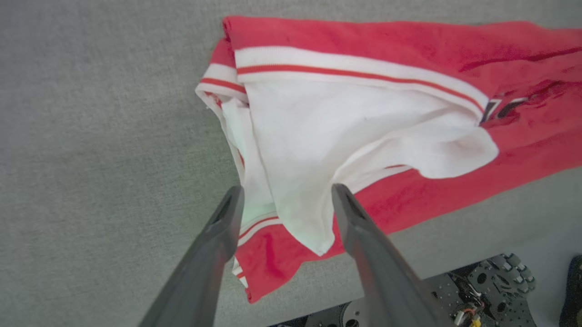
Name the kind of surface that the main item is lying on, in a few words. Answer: A plain grey, flat surface
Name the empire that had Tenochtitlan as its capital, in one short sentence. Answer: Tenochtitlan was the capital of the Aztec Empire.
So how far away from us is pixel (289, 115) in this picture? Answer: roughly 14.1 centimetres
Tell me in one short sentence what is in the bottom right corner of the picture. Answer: It's some black mechanical equipment with round holes or fittings, possibly part of a robot.
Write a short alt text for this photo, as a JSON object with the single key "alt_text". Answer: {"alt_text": "A red and white garment or cloth lying partly folded on a grey surface, with two dark gripper fingers reaching in from below."}
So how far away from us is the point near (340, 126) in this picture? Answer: roughly 14.9 centimetres
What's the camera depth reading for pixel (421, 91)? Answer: roughly 15.7 centimetres
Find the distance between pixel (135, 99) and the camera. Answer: roughly 14.7 centimetres
